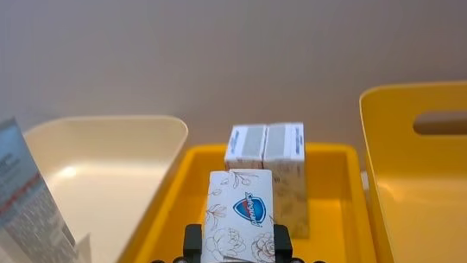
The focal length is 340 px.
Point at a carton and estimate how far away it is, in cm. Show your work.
Position in the image: (237, 258)
Edge pixels: (203, 239), (273, 237)
Size in pixels = √((273 - 203)² + (239 - 237)²) = 70 px
Real size ≈ 3.2 cm
Distance = focal length × real size / size in pixels = 340 × 3.2 / 70 = 15.5 cm
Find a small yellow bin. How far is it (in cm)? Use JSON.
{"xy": [339, 240], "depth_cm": 33.5}
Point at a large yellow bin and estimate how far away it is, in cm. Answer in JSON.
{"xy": [430, 177], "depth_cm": 37.9}
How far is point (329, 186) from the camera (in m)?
0.371
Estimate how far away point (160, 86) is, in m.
0.424
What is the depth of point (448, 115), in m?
0.346
